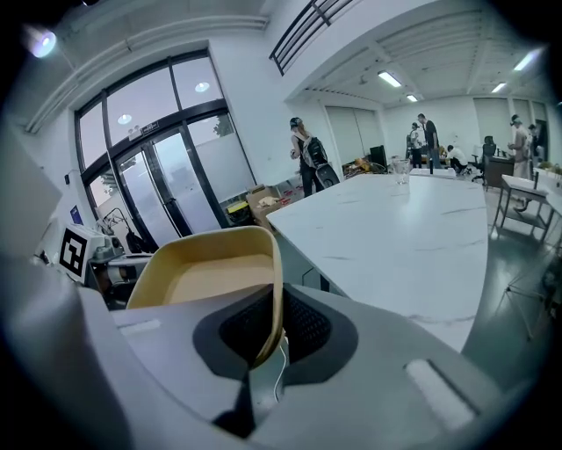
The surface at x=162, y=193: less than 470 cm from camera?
Yes
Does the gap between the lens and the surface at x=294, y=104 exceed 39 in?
Yes
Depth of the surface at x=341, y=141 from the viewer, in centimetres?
343.4 cm.
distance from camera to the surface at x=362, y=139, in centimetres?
It's roughly 382.8 cm from the lens.
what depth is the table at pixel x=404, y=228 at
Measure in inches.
It's about 9.5 in away.
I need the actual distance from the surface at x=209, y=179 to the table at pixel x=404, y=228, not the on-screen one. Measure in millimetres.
Roughly 2890 mm in a straight line.
